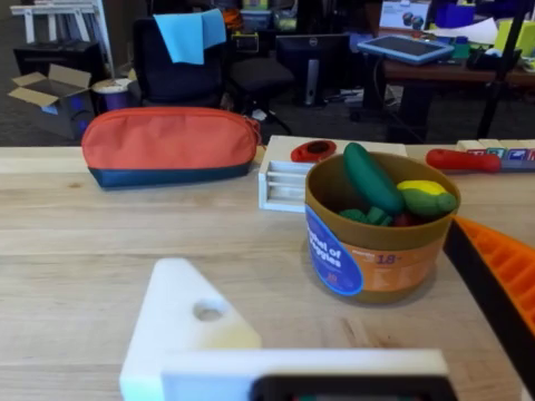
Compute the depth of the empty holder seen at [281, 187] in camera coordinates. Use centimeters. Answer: 51.5 centimeters
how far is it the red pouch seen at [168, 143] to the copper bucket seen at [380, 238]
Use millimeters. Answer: 330 millimeters
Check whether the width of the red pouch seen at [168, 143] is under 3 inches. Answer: no
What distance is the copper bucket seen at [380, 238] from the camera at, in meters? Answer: 0.328 meters
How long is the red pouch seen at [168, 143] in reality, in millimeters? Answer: 239 millimeters
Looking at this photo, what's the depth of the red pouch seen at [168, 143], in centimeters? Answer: 54.7 centimeters
